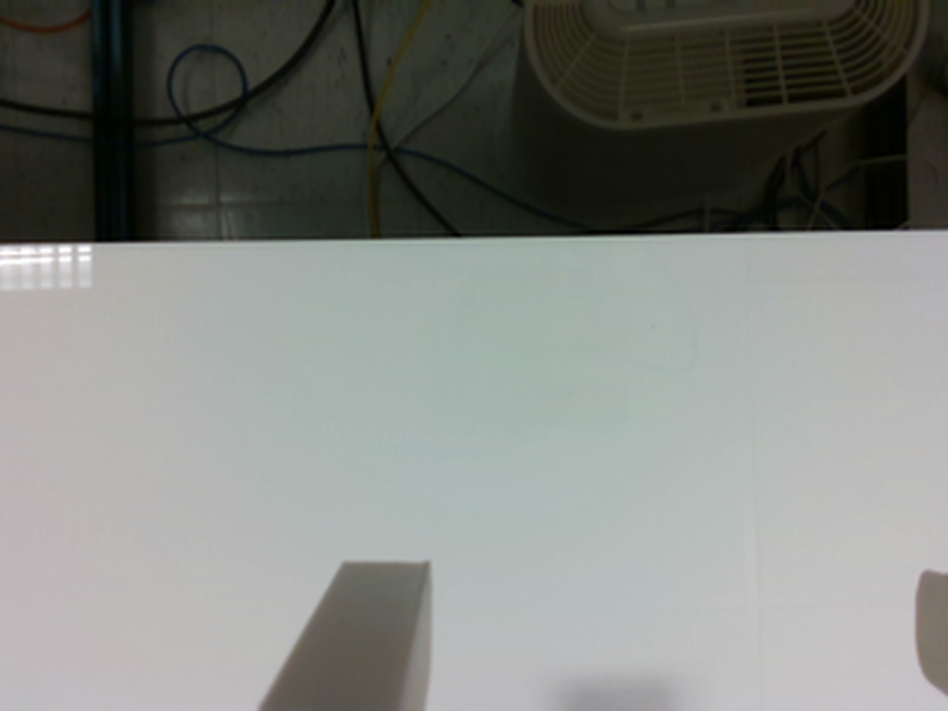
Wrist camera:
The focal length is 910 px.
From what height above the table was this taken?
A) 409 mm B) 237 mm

A

